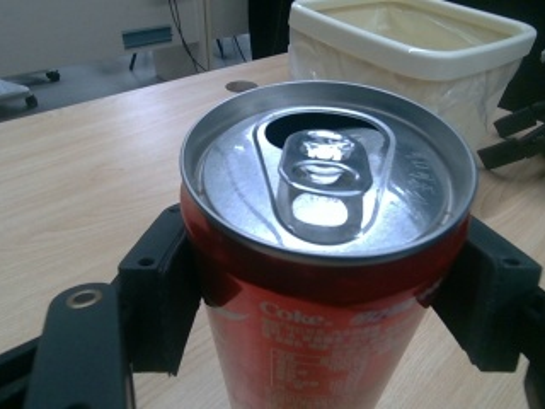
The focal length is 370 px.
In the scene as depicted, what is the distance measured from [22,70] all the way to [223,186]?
1.568 metres

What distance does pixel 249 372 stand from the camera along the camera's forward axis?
84 mm

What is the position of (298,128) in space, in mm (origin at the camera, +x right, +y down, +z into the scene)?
(7, -19, 93)

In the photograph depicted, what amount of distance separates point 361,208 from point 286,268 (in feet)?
0.065

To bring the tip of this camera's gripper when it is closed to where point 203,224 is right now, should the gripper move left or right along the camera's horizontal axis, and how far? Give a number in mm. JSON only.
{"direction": "left", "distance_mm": 23}

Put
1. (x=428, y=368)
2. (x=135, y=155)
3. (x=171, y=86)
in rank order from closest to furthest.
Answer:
1. (x=428, y=368)
2. (x=135, y=155)
3. (x=171, y=86)

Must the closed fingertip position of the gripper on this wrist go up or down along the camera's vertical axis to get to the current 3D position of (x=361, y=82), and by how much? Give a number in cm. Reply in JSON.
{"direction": "up", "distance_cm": 9.6}

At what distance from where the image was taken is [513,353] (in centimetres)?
7.4

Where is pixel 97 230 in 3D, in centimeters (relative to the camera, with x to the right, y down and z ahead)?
(-14.5, 2.2, 30.4)

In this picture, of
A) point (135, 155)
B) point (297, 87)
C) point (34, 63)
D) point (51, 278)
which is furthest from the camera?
point (34, 63)

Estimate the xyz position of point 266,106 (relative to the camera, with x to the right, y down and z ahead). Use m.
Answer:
(-0.002, -0.026, 0.097)

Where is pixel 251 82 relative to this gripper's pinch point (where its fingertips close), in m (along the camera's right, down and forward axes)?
(-0.044, -0.199, 0.468)

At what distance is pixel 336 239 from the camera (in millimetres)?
65

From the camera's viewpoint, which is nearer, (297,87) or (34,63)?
(297,87)

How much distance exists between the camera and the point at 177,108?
0.494 m

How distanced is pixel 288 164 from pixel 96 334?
47 millimetres

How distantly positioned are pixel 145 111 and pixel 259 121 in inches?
17.03

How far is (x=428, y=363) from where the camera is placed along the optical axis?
227mm

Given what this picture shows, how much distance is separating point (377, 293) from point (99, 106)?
0.514 metres

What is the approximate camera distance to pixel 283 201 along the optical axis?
0.232ft

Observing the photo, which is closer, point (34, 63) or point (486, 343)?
point (486, 343)

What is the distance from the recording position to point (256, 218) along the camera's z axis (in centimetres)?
6.8

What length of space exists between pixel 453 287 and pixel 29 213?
0.344 metres

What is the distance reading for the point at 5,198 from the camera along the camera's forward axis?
33.1cm

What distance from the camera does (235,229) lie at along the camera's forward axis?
0.204 ft

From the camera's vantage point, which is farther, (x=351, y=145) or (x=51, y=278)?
(x=51, y=278)

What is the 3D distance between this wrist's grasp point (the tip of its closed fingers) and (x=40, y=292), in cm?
23.0
